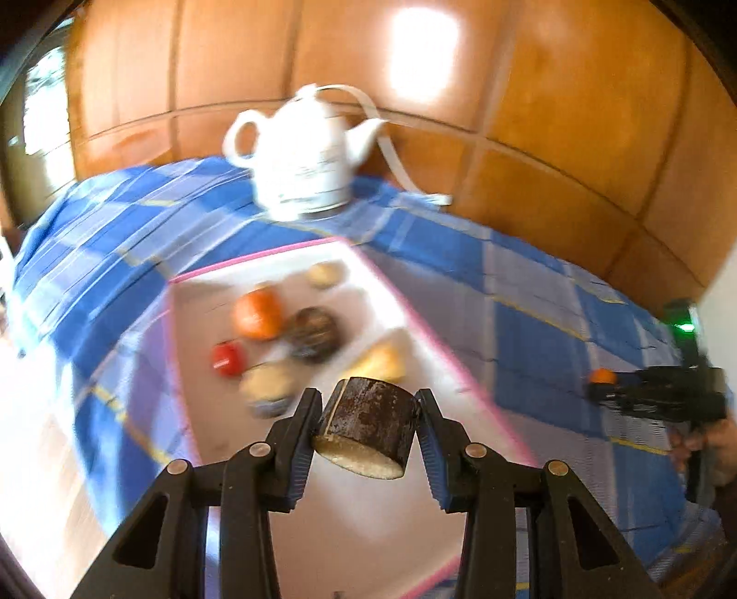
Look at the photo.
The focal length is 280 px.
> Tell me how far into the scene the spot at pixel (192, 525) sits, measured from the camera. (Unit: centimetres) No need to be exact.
Maybe 5 cm.
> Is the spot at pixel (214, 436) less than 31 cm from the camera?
yes
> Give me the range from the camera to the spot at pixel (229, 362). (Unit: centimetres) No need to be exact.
Around 18 cm.
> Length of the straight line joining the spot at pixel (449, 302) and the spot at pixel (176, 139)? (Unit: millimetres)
Straight line: 805 mm.
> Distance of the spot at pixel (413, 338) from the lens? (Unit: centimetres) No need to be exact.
The depth is 24 cm.
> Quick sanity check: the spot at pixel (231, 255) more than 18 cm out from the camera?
yes
